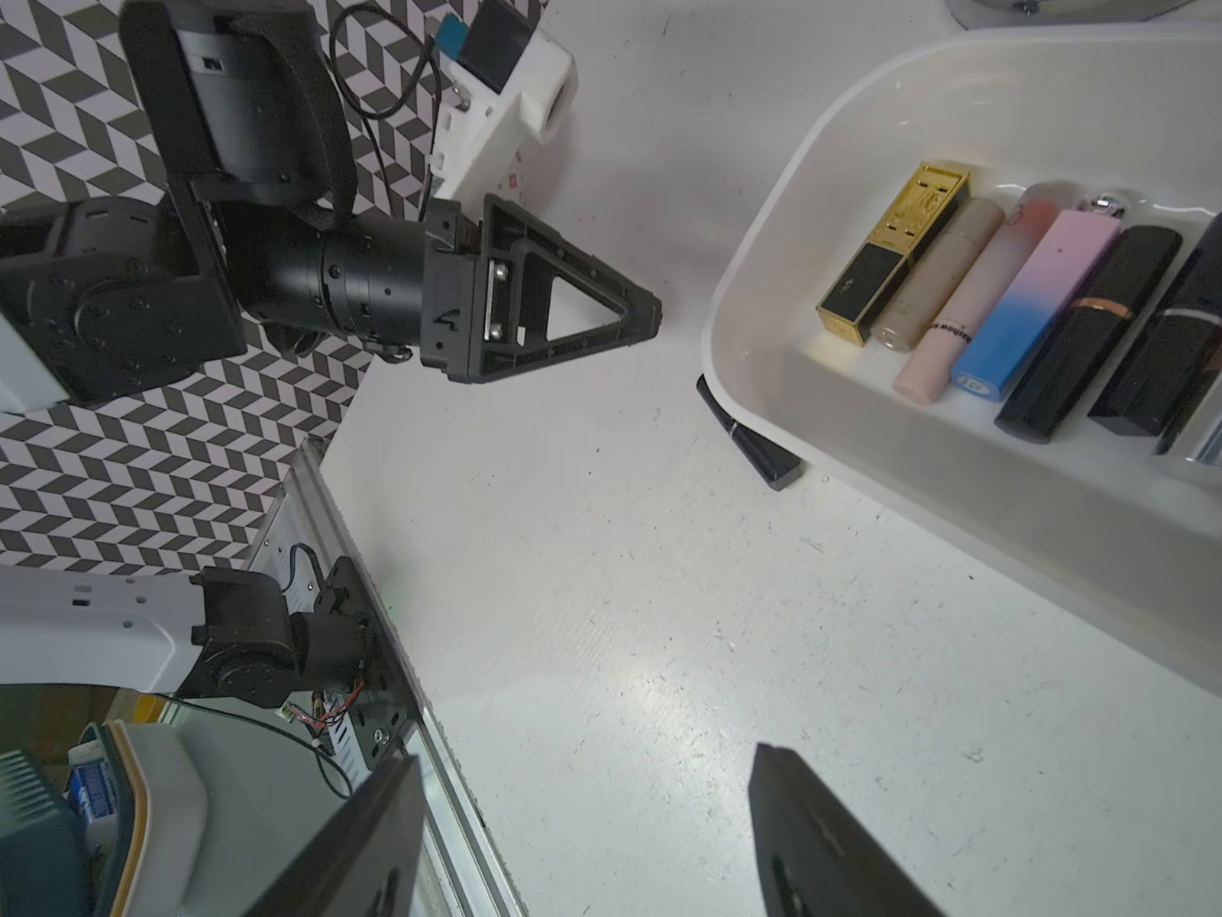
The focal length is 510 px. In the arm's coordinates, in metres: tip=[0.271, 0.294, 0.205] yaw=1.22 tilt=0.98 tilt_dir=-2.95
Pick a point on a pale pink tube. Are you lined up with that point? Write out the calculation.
Pale pink tube: at (919, 383)
Spot straight below the gripper: (809, 712)
Offset right in the image ~ 0.069 m
Offset up in the image ~ 0.132 m
Image right, in the arm's axes = (cos(yaw), sin(yaw)) = (cos(1.22), sin(1.22)) = (0.344, 0.939)
Image up, in the arm's axes = (-sin(yaw), cos(yaw)) = (-0.939, 0.344)
Move = offset right * image right + offset up * image up = 0.069 * (0.344, 0.939) + 0.132 * (-0.939, 0.344) = (-0.100, 0.110) m
Goal = tip + move = (0.271, 0.294) + (-0.100, 0.110) = (0.171, 0.404) m
Distance to move = sqrt((-0.100)**2 + 0.110**2) = 0.149 m
Lined up (within 0.02 m)? 0.149 >= 0.02, so no
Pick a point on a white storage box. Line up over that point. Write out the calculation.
White storage box: at (1097, 106)
Spot straight below the gripper: (809, 712)
Offset right in the image ~ 0.138 m
Offset up in the image ~ 0.205 m
Image right, in the arm's axes = (cos(yaw), sin(yaw)) = (cos(1.22), sin(1.22)) = (0.344, 0.939)
Image up, in the arm's axes = (-sin(yaw), cos(yaw)) = (-0.939, 0.344)
Move = offset right * image right + offset up * image up = 0.138 * (0.344, 0.939) + 0.205 * (-0.939, 0.344) = (-0.145, 0.200) m
Goal = tip + move = (0.271, 0.294) + (-0.145, 0.200) = (0.126, 0.494) m
Distance to move = sqrt((-0.145)**2 + 0.200**2) = 0.247 m
Already lined up (within 0.02 m)? 0.247 >= 0.02, so no
